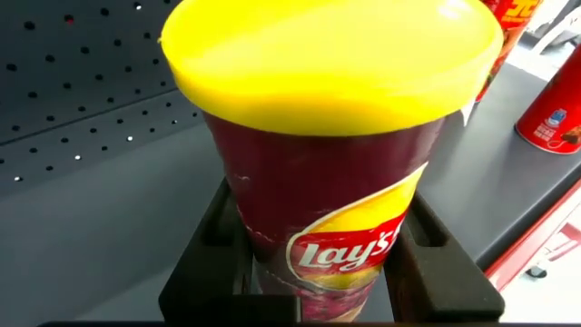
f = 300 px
**Question:** Which is nearer to us in this shot, pixel 54,153 or pixel 121,307?
**Answer:** Pixel 121,307 is closer.

**Question:** Depth to pixel 83,264, please.
**Answer:** The depth is 23.7 centimeters.

**Question:** Compare the depth of pixel 68,118 and pixel 142,302. Which is farther?
**Answer:** Pixel 68,118 is farther.

**Question:** Is pixel 487,170 more than 10 centimeters from where the picture was taken? Yes or no?
**Answer:** yes

**Question:** how far away is pixel 142,302 from pixel 68,118
**Answer:** Around 18.3 centimeters, point to point.

**Question:** Pixel 448,188: more than 10 centimeters from the lens or not? Yes or no?
**Answer:** yes

**Question:** What's the as-the-crow-flies distance from pixel 83,264 to pixel 54,153?
**Answer:** Somewhere around 11.9 centimeters.

